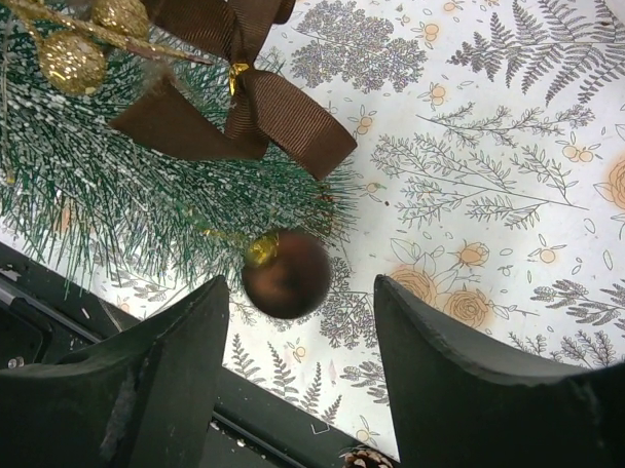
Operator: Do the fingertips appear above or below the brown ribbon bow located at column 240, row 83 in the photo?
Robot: The fingertips appear below the brown ribbon bow located at column 240, row 83 in the photo.
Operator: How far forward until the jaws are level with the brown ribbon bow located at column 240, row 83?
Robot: Looking down the gripper's axis, the fingertips are behind the brown ribbon bow located at column 240, row 83 by 5.2 cm.
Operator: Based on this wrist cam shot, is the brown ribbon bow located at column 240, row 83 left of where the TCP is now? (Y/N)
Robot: Y
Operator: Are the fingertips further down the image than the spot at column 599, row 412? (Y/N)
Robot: N.
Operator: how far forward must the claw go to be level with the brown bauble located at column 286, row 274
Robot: Projected onto the approach axis, the distance from the fingertips to the brown bauble located at column 286, row 274 comes to 3.0 cm.
